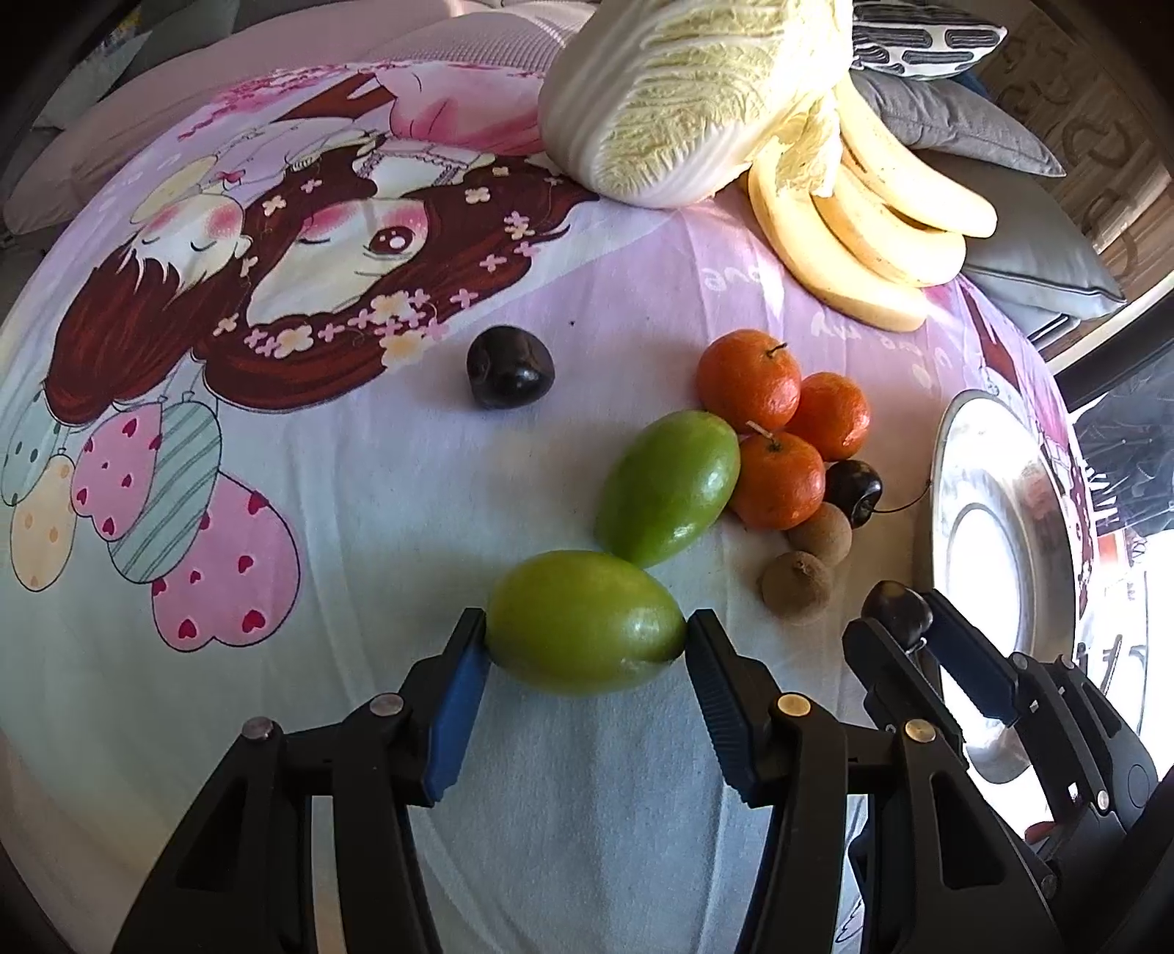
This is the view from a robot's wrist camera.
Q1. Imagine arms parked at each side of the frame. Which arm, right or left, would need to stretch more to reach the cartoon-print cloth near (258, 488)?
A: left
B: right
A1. B

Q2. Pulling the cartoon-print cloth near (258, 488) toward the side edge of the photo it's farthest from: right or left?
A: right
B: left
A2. A

